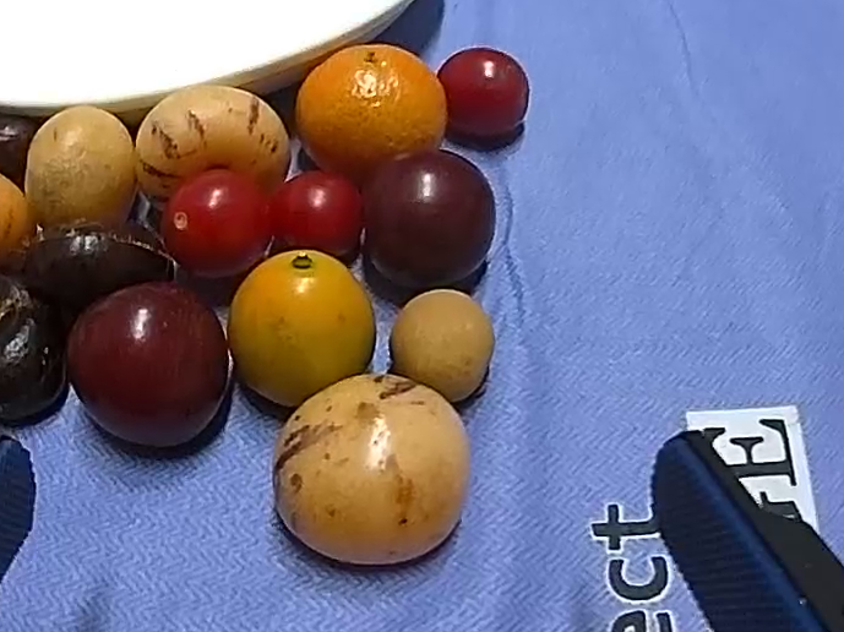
The dark fruit at x=143, y=355 is roughly 39 mm across.
Measured from the camera, the dark fruit at x=143, y=355 is 168 mm away.
